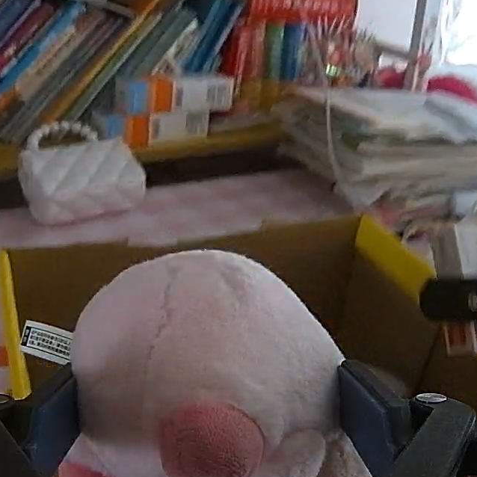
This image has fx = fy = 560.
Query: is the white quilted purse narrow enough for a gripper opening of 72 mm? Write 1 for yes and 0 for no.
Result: 0
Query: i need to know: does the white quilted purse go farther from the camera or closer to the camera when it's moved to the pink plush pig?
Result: Closer
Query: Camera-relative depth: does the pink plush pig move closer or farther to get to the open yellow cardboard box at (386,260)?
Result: Farther
